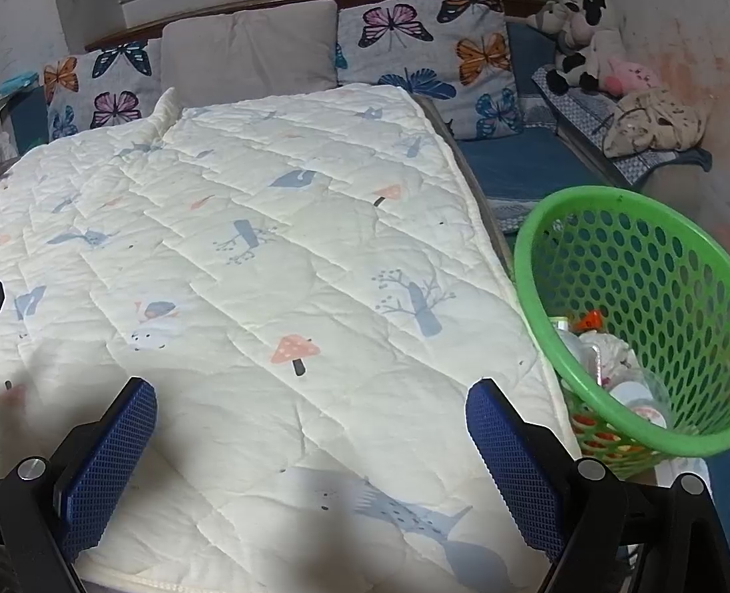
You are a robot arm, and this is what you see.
depth to point x=62, y=22: 104 cm.
distance from point x=615, y=510 to the green perforated basket at x=653, y=306: 42 cm.
camera range to the green perforated basket at x=653, y=306: 38 cm.
point x=615, y=510 or point x=155, y=494 in front: Point x=615, y=510.
depth of point x=310, y=466: 19 cm.
dist point x=62, y=22 to point x=310, y=466: 187 cm.
